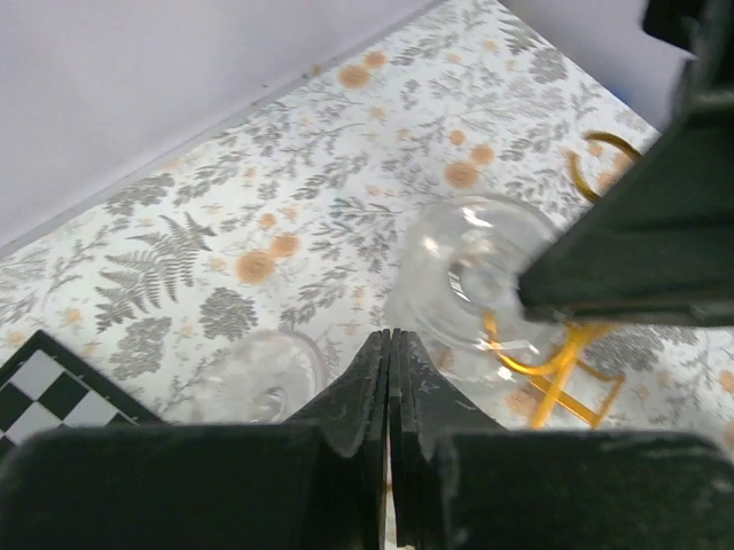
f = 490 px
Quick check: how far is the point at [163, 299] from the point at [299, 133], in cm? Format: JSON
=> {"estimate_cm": 25.5}
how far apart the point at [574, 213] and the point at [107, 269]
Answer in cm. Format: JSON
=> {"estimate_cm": 52.9}
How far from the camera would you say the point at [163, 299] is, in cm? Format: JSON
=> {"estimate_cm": 54.1}
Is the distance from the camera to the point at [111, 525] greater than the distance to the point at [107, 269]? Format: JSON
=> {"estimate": false}
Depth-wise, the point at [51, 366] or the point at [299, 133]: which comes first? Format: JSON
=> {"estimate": "point at [51, 366]"}
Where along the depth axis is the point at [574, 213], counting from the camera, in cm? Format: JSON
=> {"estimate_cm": 56.0}
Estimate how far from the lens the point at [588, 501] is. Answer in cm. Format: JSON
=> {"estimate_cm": 2.9}
